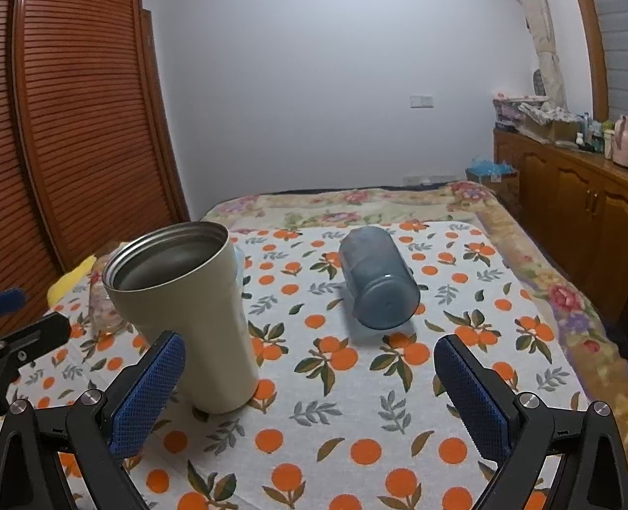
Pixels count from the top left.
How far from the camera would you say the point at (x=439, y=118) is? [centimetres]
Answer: About 192.4 centimetres
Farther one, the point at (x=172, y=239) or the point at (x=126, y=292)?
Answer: The point at (x=172, y=239)
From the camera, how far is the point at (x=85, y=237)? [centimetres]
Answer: About 81.7 centimetres
